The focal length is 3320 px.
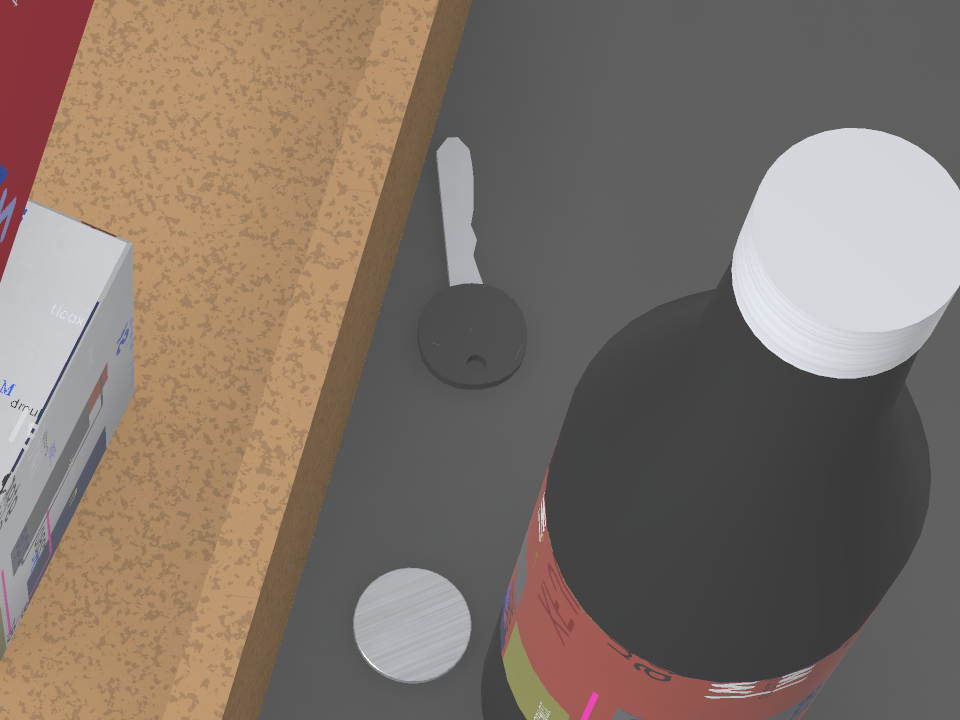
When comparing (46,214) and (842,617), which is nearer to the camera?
(842,617)

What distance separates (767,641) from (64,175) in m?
0.226

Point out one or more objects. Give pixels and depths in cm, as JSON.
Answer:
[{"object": "key", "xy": [467, 302], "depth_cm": 68.4}, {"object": "coin", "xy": [412, 625], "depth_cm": 65.9}]

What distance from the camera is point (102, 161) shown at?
688 millimetres

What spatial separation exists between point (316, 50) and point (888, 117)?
0.123m

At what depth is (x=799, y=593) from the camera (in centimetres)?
51.3

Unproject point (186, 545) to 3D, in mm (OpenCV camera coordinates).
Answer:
(-58, 37, 660)

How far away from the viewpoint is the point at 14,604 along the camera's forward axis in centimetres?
63.5

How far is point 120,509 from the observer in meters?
0.661

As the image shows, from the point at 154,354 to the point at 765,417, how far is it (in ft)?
0.742

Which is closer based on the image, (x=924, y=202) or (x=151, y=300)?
(x=924, y=202)

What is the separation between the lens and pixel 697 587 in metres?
0.513

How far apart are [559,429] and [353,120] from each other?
13.0 centimetres

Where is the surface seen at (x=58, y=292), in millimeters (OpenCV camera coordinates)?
(-75, -12, 593)

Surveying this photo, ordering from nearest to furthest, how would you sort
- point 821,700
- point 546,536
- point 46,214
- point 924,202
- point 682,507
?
point 924,202, point 682,507, point 546,536, point 46,214, point 821,700

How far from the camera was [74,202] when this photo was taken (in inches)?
26.94

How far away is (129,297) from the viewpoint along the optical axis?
2.031 feet

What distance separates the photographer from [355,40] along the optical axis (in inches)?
27.72
